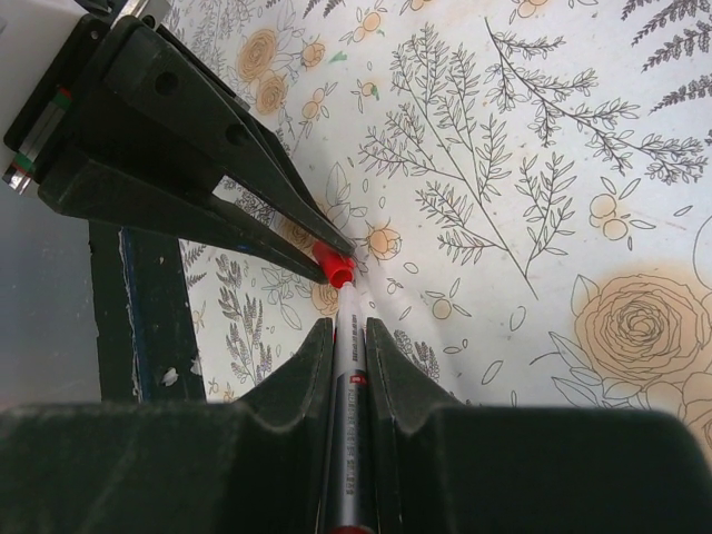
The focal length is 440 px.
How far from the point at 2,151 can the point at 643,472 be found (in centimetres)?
17.6

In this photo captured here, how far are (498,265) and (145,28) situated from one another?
0.507 ft

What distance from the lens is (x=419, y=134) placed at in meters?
0.22

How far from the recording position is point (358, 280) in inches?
8.92

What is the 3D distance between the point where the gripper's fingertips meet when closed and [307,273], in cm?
6.4

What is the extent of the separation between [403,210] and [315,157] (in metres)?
0.07

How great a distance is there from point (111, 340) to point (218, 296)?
13.3cm

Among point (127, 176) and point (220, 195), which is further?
point (220, 195)

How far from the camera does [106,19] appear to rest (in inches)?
5.33

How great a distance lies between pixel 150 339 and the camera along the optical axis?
0.33 m

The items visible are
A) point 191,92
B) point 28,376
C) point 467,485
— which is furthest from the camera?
point 28,376

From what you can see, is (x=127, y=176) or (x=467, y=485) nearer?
(x=467, y=485)

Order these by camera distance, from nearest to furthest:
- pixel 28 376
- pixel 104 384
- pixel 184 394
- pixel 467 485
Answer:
pixel 467 485 → pixel 184 394 → pixel 104 384 → pixel 28 376

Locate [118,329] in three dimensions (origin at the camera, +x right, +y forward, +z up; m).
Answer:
(-0.192, 0.350, -0.047)

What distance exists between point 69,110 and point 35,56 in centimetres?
1.6

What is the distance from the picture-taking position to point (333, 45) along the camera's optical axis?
0.874 ft

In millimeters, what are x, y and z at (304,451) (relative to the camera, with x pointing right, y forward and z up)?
(-8, 63, -26)

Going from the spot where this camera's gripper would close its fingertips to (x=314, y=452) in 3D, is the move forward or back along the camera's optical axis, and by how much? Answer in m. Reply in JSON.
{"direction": "back", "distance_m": 0.074}

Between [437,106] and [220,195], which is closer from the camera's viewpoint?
[437,106]

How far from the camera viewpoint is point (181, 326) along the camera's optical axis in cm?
31.0

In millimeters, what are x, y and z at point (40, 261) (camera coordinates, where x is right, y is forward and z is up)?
(-339, 463, 11)

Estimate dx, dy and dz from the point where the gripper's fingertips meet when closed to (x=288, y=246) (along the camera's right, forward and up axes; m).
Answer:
(-0.031, 0.058, 0.031)

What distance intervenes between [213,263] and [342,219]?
0.11 metres

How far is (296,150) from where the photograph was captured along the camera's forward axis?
0.27 metres

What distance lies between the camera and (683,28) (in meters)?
0.16

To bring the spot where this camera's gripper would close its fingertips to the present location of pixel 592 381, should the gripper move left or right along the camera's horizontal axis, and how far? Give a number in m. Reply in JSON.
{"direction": "right", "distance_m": 0.089}

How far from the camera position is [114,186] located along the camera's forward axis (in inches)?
5.70
